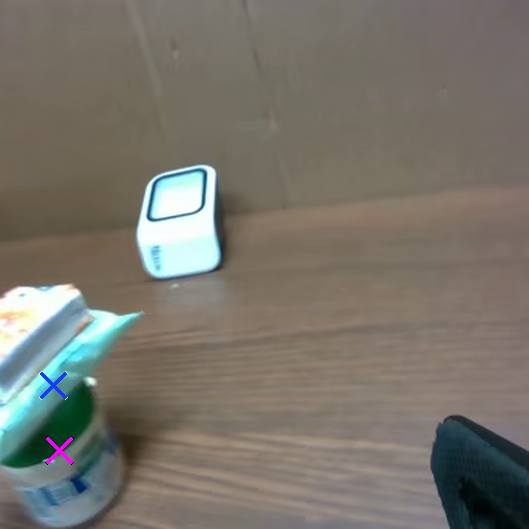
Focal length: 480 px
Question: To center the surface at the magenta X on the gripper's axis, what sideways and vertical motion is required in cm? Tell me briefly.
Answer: 8.3 cm to the left and 13.4 cm down.

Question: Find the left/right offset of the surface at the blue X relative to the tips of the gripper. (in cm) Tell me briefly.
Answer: Probably 8.4 cm to the left.

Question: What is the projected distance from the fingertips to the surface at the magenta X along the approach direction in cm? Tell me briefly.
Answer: 12.5 cm from the fingertips.

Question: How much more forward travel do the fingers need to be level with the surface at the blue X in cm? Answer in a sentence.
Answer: I'd say 13.4 cm.

